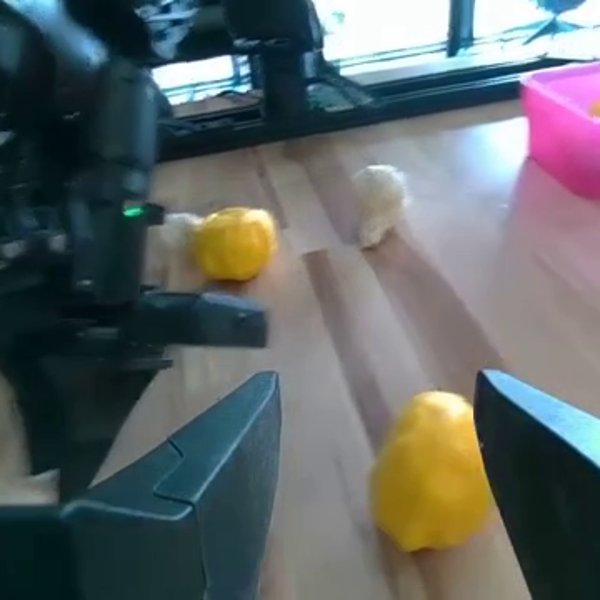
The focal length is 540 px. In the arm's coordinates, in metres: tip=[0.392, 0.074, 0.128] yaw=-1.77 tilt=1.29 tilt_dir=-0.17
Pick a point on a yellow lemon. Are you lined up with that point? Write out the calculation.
Yellow lemon: at (432, 499)
Where the gripper would land if lowered straight down: below the image
Error right in the image ≈ 0.014 m
Error up in the image ≈ 0.041 m
Image right, in the arm's axes = (cos(yaw), sin(yaw)) = (cos(-1.77), sin(-1.77)) = (-0.198, -0.980)
Image up, in the arm's axes = (-sin(yaw), cos(yaw)) = (0.980, -0.198)
Move = error right × image right + error up × image up = 0.014 × (-0.198, -0.980) + 0.041 × (0.980, -0.198) = (0.037, -0.022) m
Goal = tip + move = (0.392, 0.074) + (0.037, -0.022) = (0.429, 0.052) m
Distance to move = √(0.037² + (-0.022)²) = 0.043 m
Lined up (within 0.02 m)? 0.043 ≥ 0.02, so no
